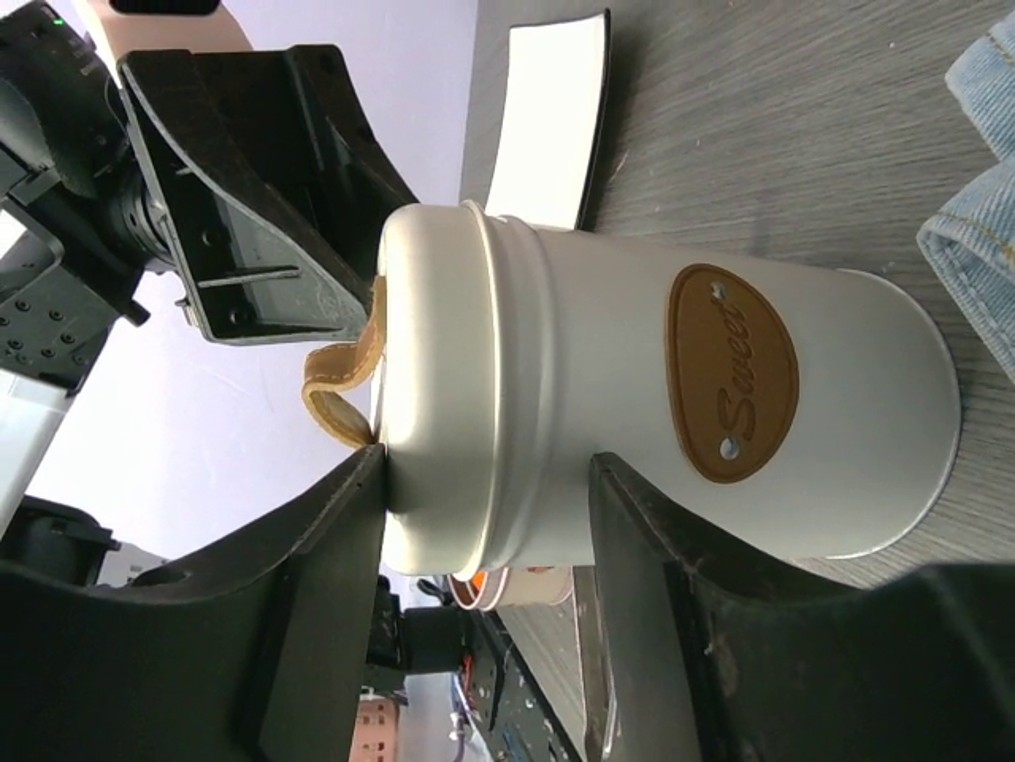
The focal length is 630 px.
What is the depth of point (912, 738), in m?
0.040
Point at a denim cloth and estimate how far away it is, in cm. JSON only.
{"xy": [968, 242], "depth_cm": 11.9}
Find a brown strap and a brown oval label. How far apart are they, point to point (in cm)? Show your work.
Brown strap: at (337, 369), depth ~ 16.1 cm
Brown oval label: at (731, 357), depth ~ 15.7 cm
Gap across the image ~ 10.0 cm
Depth gap = 16.1 - 15.7 = 0.4 cm
Distance = sqrt(gap across the image**2 + depth gap**2) = sqrt(10.0**2 + 0.4**2) = 10.0 cm
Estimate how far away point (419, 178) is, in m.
0.830
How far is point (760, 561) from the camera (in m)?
0.081
